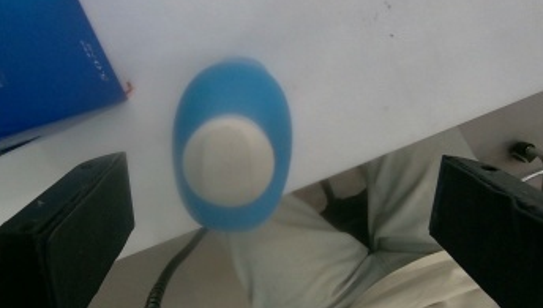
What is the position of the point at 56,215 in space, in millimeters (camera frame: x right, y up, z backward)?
(-41, -12, -62)

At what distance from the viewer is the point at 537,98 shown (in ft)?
3.303

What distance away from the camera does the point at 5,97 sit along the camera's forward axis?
151 mm

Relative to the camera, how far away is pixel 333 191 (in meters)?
0.896

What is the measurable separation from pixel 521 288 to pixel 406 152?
1.391 ft

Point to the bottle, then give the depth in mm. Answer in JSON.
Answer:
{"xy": [231, 157], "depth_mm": 114}

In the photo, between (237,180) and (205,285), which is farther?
(205,285)

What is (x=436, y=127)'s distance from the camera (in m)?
0.322

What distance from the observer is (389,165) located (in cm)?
49.2

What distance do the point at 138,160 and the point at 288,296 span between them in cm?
30.4

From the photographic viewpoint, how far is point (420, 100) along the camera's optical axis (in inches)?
12.37

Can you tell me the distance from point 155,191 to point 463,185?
0.922ft

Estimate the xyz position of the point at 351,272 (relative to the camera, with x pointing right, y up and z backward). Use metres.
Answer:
(0.115, -0.173, -0.514)

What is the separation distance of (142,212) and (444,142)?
15.10 inches

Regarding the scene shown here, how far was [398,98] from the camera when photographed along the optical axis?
0.312 meters

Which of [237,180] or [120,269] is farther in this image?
[120,269]

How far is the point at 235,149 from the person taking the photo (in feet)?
0.373

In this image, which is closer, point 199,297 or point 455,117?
point 455,117
